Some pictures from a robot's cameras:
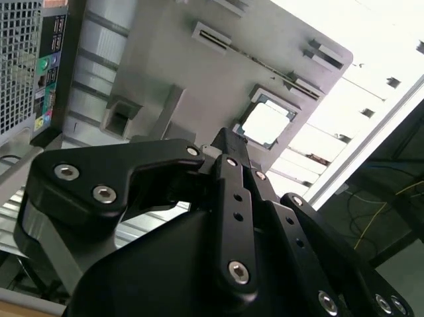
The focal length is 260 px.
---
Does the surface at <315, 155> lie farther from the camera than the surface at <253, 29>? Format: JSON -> {"estimate": true}
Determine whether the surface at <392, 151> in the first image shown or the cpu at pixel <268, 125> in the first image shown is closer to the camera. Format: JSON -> {"estimate": "cpu at pixel <268, 125> in the first image shown"}
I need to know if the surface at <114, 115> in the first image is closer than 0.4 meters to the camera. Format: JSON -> {"estimate": true}
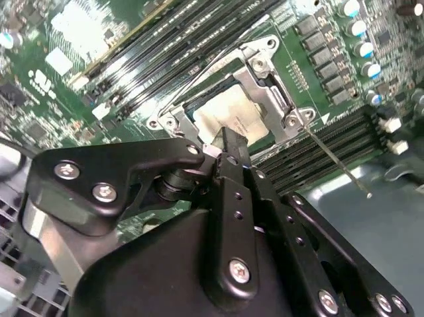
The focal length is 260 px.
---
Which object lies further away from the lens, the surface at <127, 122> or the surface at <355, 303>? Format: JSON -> {"estimate": "surface at <127, 122>"}
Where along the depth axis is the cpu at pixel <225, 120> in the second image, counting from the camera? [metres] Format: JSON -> {"estimate_m": 0.178}
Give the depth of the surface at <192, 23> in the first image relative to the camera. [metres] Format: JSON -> {"estimate_m": 0.260}
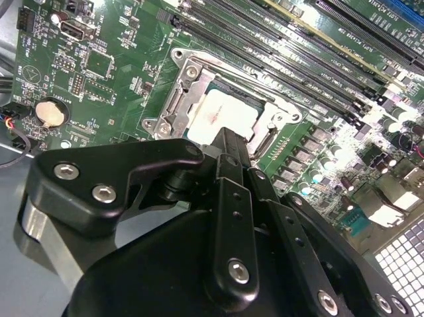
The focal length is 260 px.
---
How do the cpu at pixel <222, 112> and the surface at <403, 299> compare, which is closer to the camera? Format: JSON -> {"estimate": "surface at <403, 299>"}
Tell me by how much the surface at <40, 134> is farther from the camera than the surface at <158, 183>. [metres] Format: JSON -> {"estimate_m": 0.097}
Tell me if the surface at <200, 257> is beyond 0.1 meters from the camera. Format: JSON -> {"estimate": false}
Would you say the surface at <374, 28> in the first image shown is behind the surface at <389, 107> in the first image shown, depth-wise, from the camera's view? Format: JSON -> {"estimate": false}
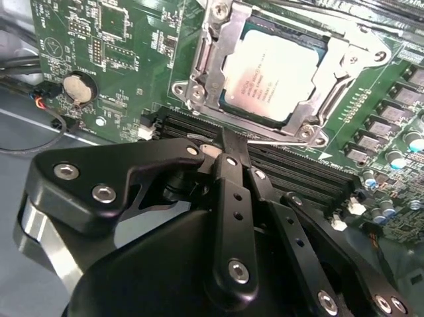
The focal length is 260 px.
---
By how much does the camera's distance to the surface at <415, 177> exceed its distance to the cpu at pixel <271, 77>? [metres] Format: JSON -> {"estimate_m": 0.028}
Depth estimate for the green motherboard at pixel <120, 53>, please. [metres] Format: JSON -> {"estimate_m": 0.158}
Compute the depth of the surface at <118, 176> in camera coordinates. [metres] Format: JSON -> {"estimate_m": 0.079}
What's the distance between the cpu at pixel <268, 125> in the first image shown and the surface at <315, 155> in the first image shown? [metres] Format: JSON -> {"estimate_m": 0.090}
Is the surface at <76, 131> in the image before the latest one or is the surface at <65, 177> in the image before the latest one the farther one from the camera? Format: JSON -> {"estimate": "surface at <76, 131> in the image before the latest one"}
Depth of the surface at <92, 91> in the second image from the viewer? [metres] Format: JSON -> {"estimate_m": 0.161}
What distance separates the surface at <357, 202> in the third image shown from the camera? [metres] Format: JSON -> {"estimate_m": 0.226}
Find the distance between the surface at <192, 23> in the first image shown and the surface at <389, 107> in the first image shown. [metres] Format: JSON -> {"estimate_m": 0.243}
